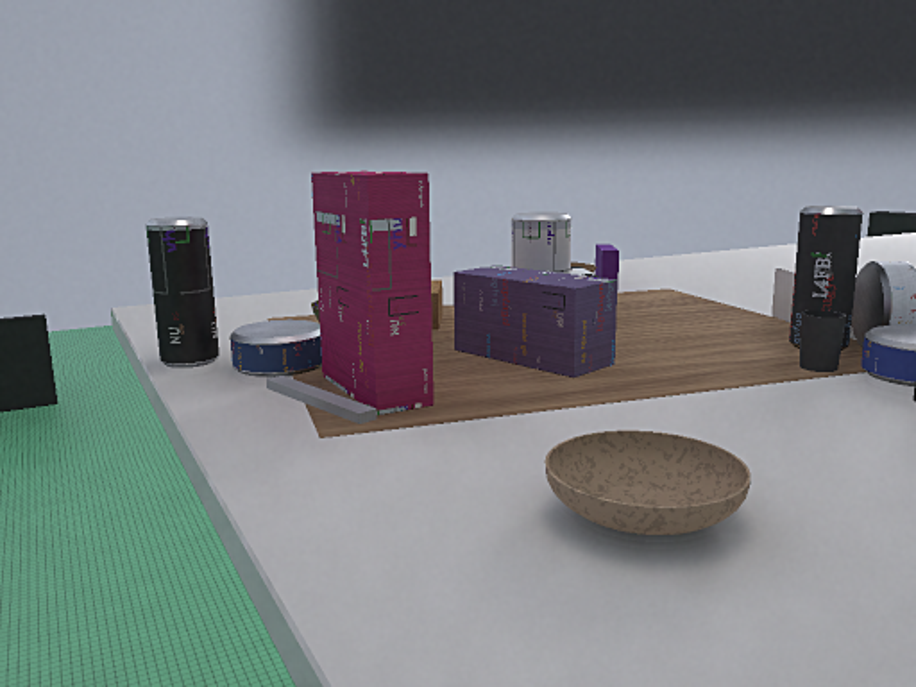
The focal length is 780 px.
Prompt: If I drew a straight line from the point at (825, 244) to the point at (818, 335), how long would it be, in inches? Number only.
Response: 4

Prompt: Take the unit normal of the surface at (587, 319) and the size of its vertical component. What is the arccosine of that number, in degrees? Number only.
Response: 90

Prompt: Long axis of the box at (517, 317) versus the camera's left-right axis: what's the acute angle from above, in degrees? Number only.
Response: 46

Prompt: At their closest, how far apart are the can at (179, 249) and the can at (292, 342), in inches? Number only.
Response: 1

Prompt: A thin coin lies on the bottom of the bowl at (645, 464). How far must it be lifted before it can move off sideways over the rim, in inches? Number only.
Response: 1

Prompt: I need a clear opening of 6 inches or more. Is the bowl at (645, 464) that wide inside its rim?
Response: no

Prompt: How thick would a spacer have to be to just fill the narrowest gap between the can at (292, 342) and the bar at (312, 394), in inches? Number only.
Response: 1

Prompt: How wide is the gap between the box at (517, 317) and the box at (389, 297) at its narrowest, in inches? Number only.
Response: 4

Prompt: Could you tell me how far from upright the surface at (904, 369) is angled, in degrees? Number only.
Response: 0

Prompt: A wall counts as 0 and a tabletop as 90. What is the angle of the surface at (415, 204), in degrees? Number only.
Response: 0

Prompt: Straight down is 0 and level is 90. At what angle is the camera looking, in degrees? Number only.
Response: 77

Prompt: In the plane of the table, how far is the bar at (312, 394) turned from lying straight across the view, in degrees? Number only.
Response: 46

